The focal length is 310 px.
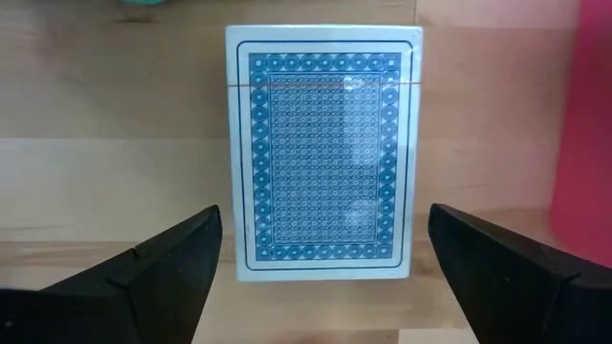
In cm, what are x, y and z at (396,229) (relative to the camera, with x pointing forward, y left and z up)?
(11.5, -3.4, -2.2)

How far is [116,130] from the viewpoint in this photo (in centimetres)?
12.6

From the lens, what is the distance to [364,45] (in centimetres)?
10.4

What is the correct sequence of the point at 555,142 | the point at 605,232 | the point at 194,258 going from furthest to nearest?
the point at 555,142
the point at 605,232
the point at 194,258

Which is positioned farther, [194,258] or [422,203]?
[422,203]

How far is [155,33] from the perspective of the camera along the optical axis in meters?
0.12

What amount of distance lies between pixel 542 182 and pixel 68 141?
20.0 cm

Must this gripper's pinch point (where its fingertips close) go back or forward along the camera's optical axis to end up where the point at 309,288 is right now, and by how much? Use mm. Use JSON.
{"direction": "forward", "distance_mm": 31}

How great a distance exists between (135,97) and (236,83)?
49 millimetres

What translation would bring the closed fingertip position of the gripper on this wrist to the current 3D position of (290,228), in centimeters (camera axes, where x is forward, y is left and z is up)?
(0.6, 1.6, -0.3)

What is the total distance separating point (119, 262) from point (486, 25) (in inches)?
5.72

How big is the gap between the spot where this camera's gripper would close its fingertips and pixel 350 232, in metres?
0.01

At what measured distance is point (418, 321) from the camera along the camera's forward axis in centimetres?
14.4

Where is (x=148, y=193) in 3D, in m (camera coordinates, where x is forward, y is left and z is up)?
(0.131, 0.066, -0.010)

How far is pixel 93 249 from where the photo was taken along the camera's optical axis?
0.14 metres

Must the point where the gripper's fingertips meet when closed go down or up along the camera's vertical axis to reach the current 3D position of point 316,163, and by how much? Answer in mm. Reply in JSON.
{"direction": "up", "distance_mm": 21}

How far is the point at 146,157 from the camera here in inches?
5.06

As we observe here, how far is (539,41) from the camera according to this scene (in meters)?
0.12

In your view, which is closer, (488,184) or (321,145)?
(321,145)

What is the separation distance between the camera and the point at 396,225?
11.5 centimetres

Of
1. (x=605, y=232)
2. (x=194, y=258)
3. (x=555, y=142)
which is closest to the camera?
(x=194, y=258)

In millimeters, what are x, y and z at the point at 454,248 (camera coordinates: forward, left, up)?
(92, -45, -23)

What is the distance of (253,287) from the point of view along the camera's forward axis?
14.0 cm

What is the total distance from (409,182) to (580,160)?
0.07m

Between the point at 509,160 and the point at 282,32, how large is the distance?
0.11 m

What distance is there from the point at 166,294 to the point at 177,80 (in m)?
0.09
